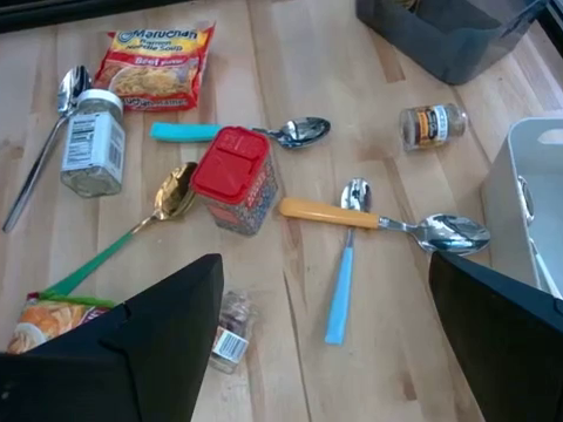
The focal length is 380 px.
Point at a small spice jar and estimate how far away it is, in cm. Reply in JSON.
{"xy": [432, 123], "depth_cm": 36.5}
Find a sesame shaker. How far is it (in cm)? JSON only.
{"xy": [90, 140], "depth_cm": 37.4}
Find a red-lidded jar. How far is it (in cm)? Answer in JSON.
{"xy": [238, 176], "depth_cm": 30.3}
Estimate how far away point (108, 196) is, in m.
0.394
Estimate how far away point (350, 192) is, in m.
0.370
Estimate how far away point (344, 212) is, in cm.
36.1
